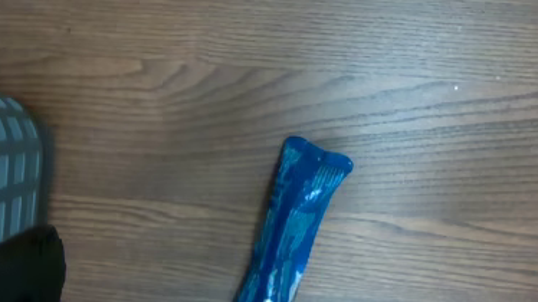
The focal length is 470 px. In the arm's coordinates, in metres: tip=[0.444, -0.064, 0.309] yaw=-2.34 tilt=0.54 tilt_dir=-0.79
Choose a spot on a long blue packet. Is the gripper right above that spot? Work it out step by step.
Long blue packet: at (315, 170)
Spot straight below the gripper: (296, 160)
Offset right in the image: about 0.015 m
Offset up in the image: about -0.007 m
Image right, in the arm's axes = (cos(yaw), sin(yaw)) = (cos(-2.34), sin(-2.34)) = (-0.696, -0.718)
Image up, in the arm's axes = (-sin(yaw), cos(yaw)) = (0.718, -0.696)
Move = offset right * image right + offset up * image up = 0.015 * (-0.696, -0.718) + (-0.007) * (0.718, -0.696) = (-0.015, -0.006) m
Target = tip + move = (0.444, -0.064) + (-0.015, -0.006) = (0.429, -0.070) m
Distance to move = sqrt((-0.015)^2 + (-0.006)^2) = 0.016 m
Lined up (within 0.02 m)? 0.016 < 0.02, so yes
